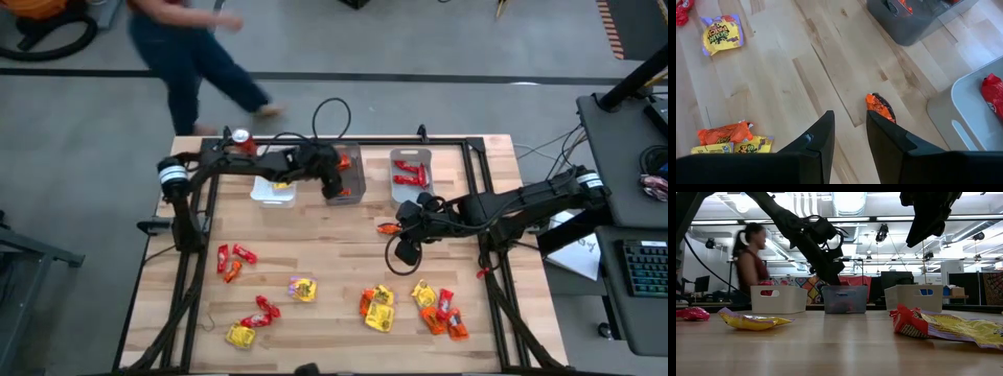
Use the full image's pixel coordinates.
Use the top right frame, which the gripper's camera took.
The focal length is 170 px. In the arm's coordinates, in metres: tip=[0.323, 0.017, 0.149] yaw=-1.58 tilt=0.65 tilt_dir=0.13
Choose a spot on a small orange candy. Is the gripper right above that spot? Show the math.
Small orange candy: at (880, 106)
Going straight down, the gripper lands at: (856, 130)
Offset right in the image ~ 0.038 m
Offset up in the image ~ 0.035 m
Image right, in the arm's axes = (cos(yaw), sin(yaw)) = (cos(-1.58), sin(-1.58)) = (-0.009, -1.000)
Image up, in the arm's axes = (-sin(yaw), cos(yaw)) = (1.000, -0.009)
Move = offset right * image right + offset up * image up = 0.038 * (-0.009, -1.000) + 0.035 * (1.000, -0.009) = (0.035, -0.038) m
Target = tip + move = (0.323, 0.017) + (0.035, -0.038) = (0.358, -0.021) m
Length of the move = sqrt(0.035**2 + (-0.038)**2) = 0.052 m
Lined up (within 0.02 m)? 0.052 >= 0.02, so no
